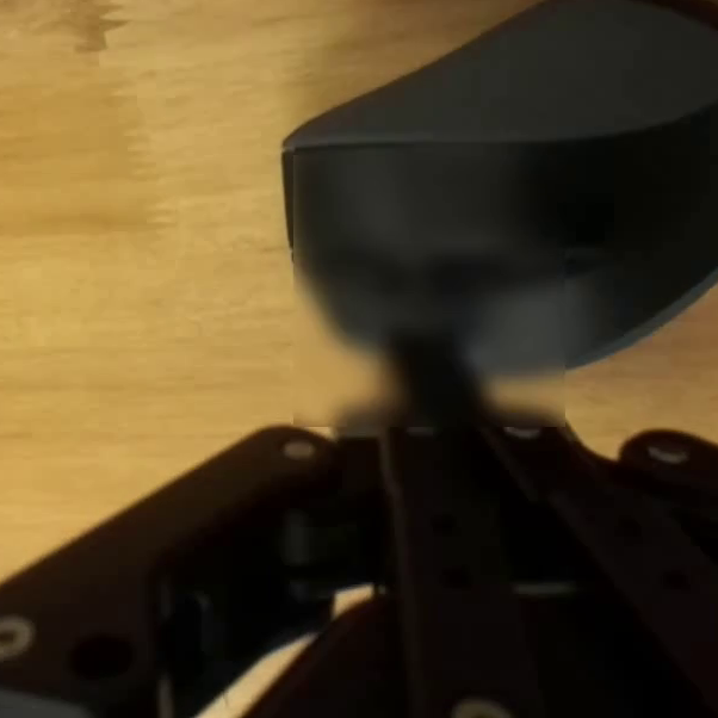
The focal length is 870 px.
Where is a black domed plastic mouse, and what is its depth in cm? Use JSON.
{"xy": [540, 189], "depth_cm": 15.5}
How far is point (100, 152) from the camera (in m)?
0.211
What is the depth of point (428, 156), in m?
0.159
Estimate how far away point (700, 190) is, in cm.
15.7
